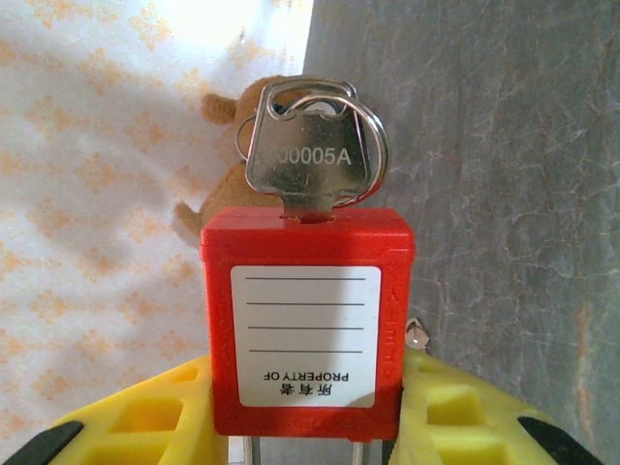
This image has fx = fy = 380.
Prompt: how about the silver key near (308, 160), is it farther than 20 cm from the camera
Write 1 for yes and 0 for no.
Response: 0

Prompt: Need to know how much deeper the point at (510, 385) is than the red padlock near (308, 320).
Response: 12.0 cm

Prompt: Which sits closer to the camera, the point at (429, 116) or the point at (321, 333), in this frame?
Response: the point at (321, 333)

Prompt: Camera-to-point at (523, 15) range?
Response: 20.0 cm

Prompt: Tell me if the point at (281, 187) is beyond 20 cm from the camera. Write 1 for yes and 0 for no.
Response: 0

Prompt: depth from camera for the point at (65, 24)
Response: 49.2 cm

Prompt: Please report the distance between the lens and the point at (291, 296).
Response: 6.9 cm

